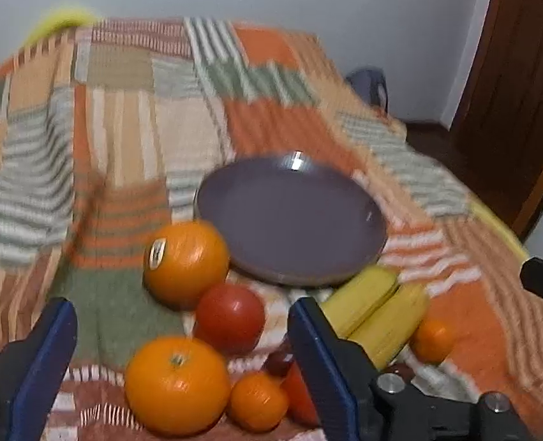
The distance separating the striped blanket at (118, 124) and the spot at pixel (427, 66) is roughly 200.6 cm.
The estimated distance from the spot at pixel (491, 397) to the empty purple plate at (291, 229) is 31.7 cm.
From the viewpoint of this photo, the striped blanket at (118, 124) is 46.8 cm away.
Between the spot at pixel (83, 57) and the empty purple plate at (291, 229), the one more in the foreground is the empty purple plate at (291, 229).
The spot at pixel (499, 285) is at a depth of 37.3 cm.
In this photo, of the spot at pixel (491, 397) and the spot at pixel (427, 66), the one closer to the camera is the spot at pixel (491, 397).
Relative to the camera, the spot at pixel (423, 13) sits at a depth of 173.2 cm.
